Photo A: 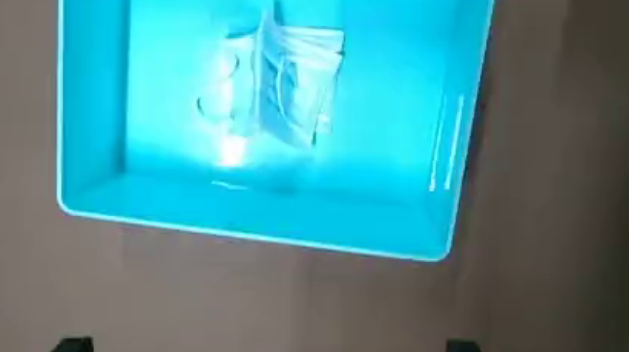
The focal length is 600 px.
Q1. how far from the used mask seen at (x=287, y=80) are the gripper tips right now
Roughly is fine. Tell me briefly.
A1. Around 396 mm to the used mask seen at (x=287, y=80).

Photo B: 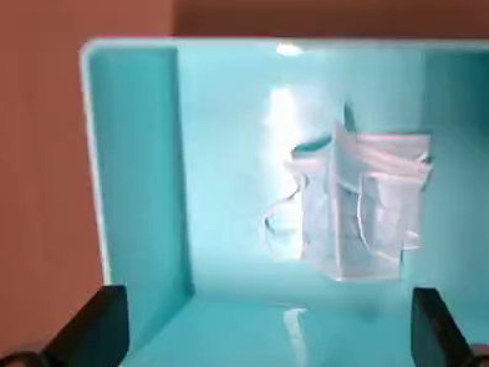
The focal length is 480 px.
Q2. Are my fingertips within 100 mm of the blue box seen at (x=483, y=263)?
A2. No.

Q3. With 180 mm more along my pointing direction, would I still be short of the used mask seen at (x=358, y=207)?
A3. Yes.

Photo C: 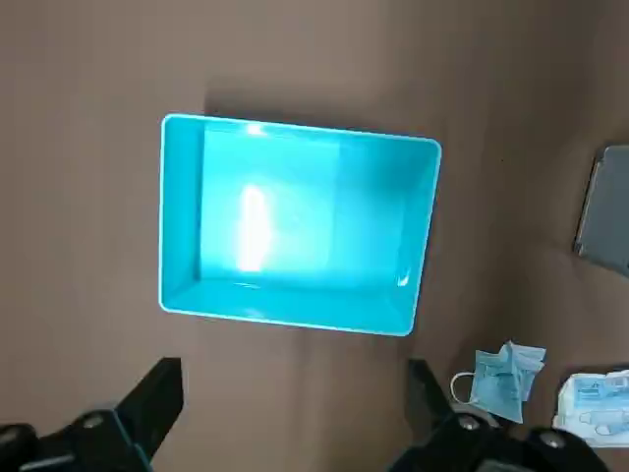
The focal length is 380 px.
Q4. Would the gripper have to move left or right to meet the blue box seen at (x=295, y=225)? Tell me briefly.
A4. My answer: left.

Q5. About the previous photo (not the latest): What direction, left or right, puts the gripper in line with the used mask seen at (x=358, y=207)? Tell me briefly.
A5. Right, judging by the image.

